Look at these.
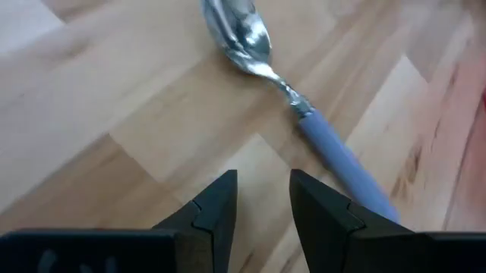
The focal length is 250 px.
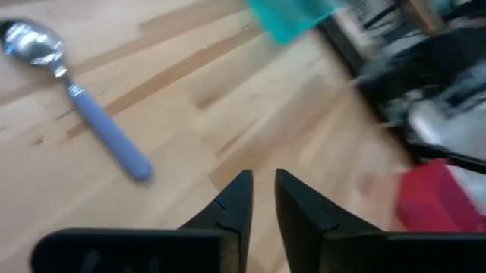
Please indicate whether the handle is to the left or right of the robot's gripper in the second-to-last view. right
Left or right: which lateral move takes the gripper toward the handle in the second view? left
